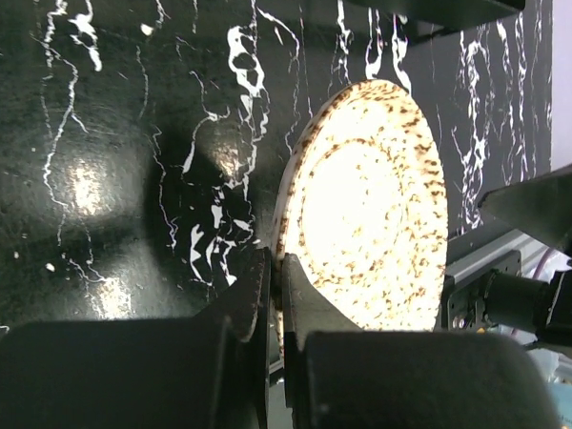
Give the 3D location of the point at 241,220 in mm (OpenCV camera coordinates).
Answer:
(-29, 4, 245)

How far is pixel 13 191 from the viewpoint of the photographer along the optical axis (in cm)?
16.8

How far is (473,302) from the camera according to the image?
0.434m

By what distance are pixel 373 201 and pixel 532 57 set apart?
0.511m

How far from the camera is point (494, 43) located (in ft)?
1.466

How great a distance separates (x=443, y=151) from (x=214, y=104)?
26.9 cm

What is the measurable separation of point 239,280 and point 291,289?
0.052ft

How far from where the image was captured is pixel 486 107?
1.466 feet

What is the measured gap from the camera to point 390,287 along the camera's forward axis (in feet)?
0.634

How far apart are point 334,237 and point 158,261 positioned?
107 millimetres

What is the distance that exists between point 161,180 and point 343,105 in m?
0.116

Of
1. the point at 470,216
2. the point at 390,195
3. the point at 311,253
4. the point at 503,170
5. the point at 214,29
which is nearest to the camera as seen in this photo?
the point at 311,253

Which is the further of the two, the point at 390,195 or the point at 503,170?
the point at 503,170

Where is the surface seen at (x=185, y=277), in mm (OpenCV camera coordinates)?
(-60, 38, 223)

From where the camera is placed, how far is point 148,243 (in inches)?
8.18

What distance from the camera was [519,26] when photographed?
0.487 metres

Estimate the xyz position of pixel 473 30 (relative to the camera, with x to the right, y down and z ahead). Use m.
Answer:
(0.211, -0.208, 0.414)

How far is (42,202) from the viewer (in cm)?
17.5

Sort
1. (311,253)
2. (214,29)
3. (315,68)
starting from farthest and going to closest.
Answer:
(315,68) > (214,29) > (311,253)

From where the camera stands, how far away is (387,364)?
4.2cm

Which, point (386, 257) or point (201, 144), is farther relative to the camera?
point (201, 144)

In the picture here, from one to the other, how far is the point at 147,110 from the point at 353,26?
0.185 metres

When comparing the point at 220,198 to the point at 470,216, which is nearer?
the point at 220,198
